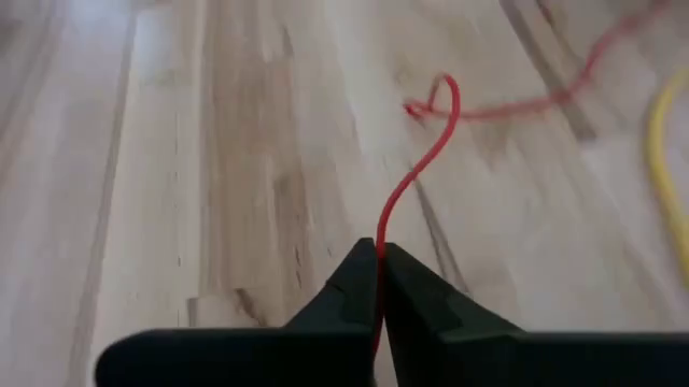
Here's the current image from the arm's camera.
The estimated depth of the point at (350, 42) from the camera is 19.5 centimeters.
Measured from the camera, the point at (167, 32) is 22.9 centimeters away.
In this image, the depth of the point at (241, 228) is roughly 15.9 centimeters.
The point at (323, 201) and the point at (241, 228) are 4.0 centimeters apart.
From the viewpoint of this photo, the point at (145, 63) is 22.0 centimeters away.
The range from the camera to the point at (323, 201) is 15.8 centimeters.
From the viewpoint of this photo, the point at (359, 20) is 20.1 centimeters away.
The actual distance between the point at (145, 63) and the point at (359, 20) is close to 13.7 centimeters.
